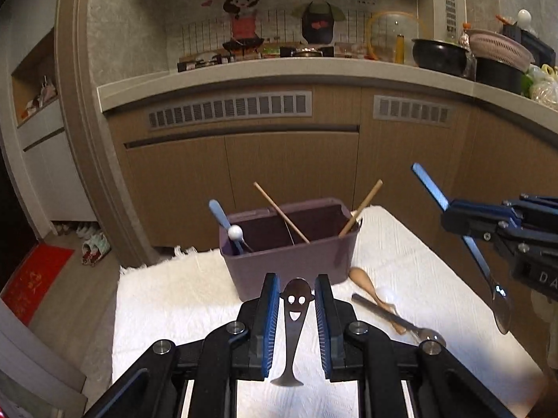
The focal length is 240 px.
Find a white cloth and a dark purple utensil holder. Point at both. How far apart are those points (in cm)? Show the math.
White cloth: at (177, 299), depth ≈ 35.0 cm
Dark purple utensil holder: at (319, 219), depth ≈ 38.3 cm
Gap across the image ≈ 26.8 cm
Depth gap = 38.3 − 35.0 = 3.3 cm
Straight-line distance = √(gap across the image² + depth gap²) = √(26.8² + 3.3²) = 27.0 cm
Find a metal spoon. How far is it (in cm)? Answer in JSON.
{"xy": [423, 333], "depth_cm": 28.5}
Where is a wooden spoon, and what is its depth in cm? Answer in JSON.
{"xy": [357, 275], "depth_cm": 38.4}
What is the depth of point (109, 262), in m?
1.08
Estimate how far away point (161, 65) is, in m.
0.98
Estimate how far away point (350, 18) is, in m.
0.91
